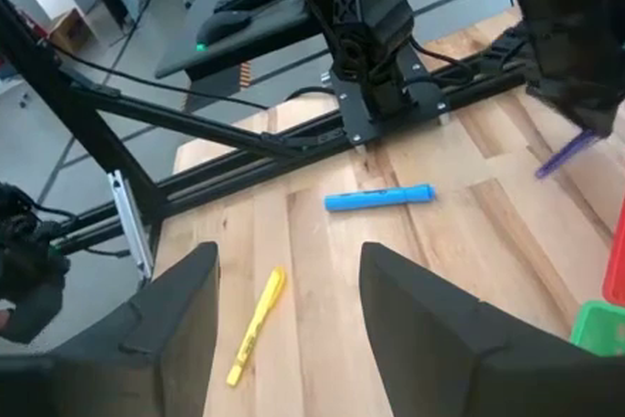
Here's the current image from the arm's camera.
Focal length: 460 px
How much farther forward along the approach axis is the blue marker at (410, 195) than the fingertips, in cm? Tell me briefly.
=> Something like 36.2 centimeters.
find the forward offset of the purple marker at (586, 138) from the fingertips along the approach axis
In cm, please. Tell me briefly.
=> The purple marker at (586, 138): 31.7 centimeters.
Which side of the fingers is the blue marker at (410, 195) on, and how far over, in cm? Reply in plain English.
=> 16.1 centimeters right to line up with the blue marker at (410, 195).
